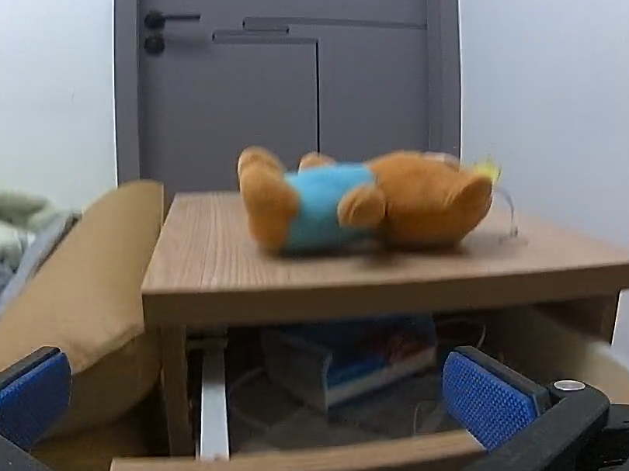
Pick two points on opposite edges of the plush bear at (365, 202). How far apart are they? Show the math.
Real size ≈ 18.5 cm
Endpoints: (243, 200), (490, 206)
Size in the image = sqrt((490 - 243)^2 + (206 - 200)^2) = 247 px
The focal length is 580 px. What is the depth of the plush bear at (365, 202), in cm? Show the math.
Depth = focal length * real size / size in the image = 580 * 18.5 / 247 = 43.4 cm
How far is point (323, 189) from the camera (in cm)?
42.4
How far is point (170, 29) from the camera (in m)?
1.414
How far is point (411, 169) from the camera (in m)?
0.425
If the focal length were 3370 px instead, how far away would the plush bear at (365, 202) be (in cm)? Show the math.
Depth = focal length * real size / size in the image = 3370 * 18.5 / 247 = 252.4 cm
